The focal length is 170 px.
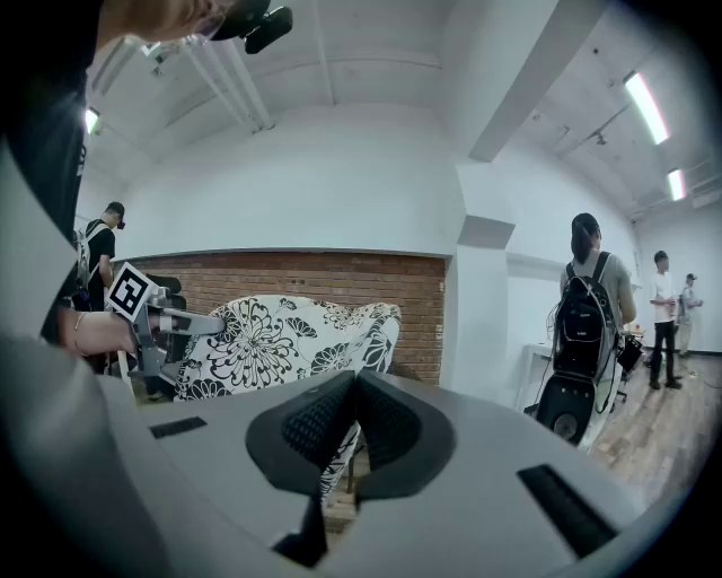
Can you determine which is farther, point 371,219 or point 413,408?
point 371,219

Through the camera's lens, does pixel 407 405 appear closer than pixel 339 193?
Yes

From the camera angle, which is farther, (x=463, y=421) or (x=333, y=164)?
(x=333, y=164)

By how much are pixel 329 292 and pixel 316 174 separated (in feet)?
1.40

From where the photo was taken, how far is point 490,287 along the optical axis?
0.42m

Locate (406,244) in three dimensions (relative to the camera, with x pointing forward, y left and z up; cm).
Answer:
(48.9, -13.5, 12.6)

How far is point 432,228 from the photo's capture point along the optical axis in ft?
1.59

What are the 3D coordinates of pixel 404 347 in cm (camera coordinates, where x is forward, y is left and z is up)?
(54.4, -14.5, -20.3)

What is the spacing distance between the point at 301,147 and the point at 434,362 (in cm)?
92.7

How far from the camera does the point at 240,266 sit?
0.61 metres

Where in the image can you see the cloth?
(340, 446)

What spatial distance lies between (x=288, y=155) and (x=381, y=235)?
20.08 inches

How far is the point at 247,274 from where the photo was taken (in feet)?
2.01

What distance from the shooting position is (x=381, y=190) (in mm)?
502

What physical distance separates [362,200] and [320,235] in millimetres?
181

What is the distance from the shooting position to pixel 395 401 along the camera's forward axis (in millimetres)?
69

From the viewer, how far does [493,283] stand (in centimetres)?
41.6

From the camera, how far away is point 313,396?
0.223 ft
